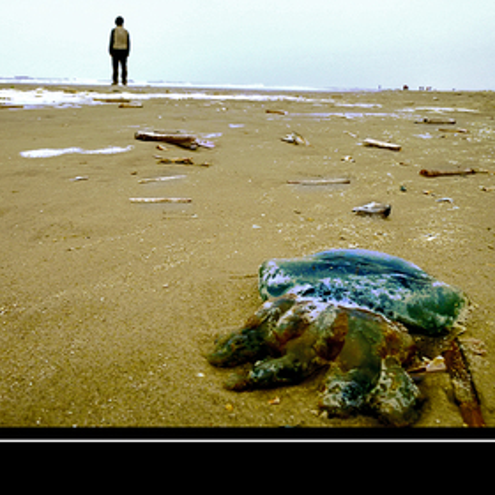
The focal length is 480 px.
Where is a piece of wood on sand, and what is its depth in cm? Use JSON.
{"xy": [174, 138], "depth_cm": 242.2}
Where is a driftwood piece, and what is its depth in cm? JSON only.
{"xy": [464, 386], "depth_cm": 80.7}
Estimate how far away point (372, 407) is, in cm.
76.0
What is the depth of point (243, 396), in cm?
79.7
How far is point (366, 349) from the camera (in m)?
0.80
